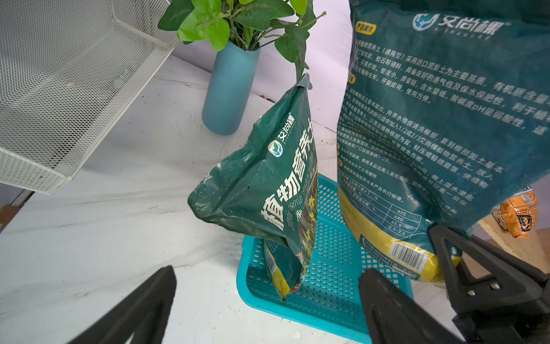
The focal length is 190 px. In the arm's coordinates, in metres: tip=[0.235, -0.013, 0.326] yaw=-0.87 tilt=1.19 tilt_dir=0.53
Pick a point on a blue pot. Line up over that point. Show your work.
Blue pot: pixel (230, 86)
Going straight down, the gripper lands at: (202, 321)
Error right in the picture ≈ -0.041 m (measured parallel to the ground, though from here the point appears right of the landing spot)
Error up in the picture ≈ 0.344 m
Picture right, in the arm's axes = (cos(yaw), sin(yaw)) = (cos(-0.87), sin(-0.87)) = (0.645, -0.764)
Picture up, in the arm's axes = (-sin(yaw), cos(yaw)) = (0.764, 0.645)
Move = error right · picture right + error up · picture up = -0.041 · (0.645, -0.764) + 0.344 · (0.764, 0.645) = (0.236, 0.253) m
Target = tip + move = (0.235, -0.013) + (0.236, 0.253) = (0.471, 0.240) m
Length of the move = √(0.236² + 0.253²) = 0.346 m
Lined up to begin with (within 0.02 m)? 0.346 ≥ 0.02, so no
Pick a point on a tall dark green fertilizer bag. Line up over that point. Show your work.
Tall dark green fertilizer bag: pixel (444, 135)
Going straight down, the gripper lands at: (202, 321)
Error right in the picture ≈ 0.148 m
Error up in the picture ≈ 0.110 m
Picture right, in the arm's axes = (cos(yaw), sin(yaw)) = (cos(-0.87), sin(-0.87)) = (0.645, -0.764)
Picture up, in the arm's axes = (-sin(yaw), cos(yaw)) = (0.764, 0.645)
Move = error right · picture right + error up · picture up = 0.148 · (0.645, -0.764) + 0.110 · (0.764, 0.645) = (0.179, -0.042) m
Target = tip + move = (0.235, -0.013) + (0.179, -0.042) = (0.414, -0.055) m
Length of the move = √(0.179² + (-0.042)²) = 0.184 m
Lined up to begin with (within 0.02 m)? 0.184 ≥ 0.02, so no
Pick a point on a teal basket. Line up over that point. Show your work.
Teal basket: pixel (323, 306)
Going straight down, the gripper lands at: (202, 321)
Error right in the picture ≈ 0.223 m
Error up in the picture ≈ 0.024 m
Picture right, in the arm's axes = (cos(yaw), sin(yaw)) = (cos(-0.87), sin(-0.87)) = (0.645, -0.764)
Picture up, in the arm's axes = (-sin(yaw), cos(yaw)) = (0.764, 0.645)
Move = error right · picture right + error up · picture up = 0.223 · (0.645, -0.764) + 0.024 · (0.764, 0.645) = (0.162, -0.155) m
Target = tip + move = (0.235, -0.013) + (0.162, -0.155) = (0.397, -0.168) m
Length of the move = √(0.162² + (-0.155)²) = 0.224 m
Lined up to begin with (within 0.02 m)? 0.224 ≥ 0.02, so no
